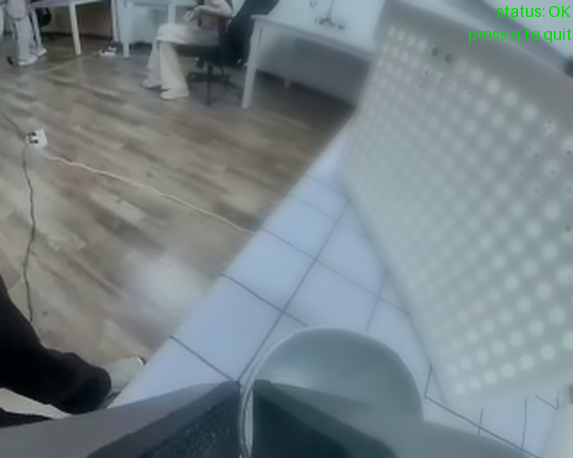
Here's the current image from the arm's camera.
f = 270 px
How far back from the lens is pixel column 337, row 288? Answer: 247 millimetres
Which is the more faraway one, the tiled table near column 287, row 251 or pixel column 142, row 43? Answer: pixel column 142, row 43
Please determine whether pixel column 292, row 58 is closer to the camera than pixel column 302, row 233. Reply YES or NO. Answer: NO
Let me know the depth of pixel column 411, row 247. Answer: 247 millimetres
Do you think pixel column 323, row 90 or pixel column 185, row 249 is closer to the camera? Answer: pixel column 185, row 249
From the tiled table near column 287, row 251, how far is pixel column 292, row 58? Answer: 3069 millimetres
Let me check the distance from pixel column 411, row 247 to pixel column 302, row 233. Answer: 107 millimetres
